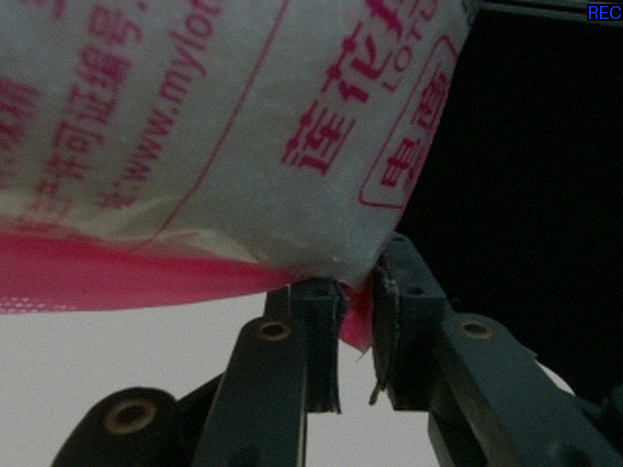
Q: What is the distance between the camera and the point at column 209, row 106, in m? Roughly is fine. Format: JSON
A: {"value_m": 0.05}
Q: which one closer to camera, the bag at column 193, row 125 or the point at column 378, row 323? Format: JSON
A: {"value": "bag at column 193, row 125"}
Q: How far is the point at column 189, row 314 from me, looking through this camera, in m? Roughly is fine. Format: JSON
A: {"value_m": 0.23}
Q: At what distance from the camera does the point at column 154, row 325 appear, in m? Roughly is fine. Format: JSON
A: {"value_m": 0.22}
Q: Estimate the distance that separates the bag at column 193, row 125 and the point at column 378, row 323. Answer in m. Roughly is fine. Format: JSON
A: {"value_m": 0.06}
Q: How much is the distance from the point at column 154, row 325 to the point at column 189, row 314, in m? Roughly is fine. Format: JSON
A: {"value_m": 0.02}
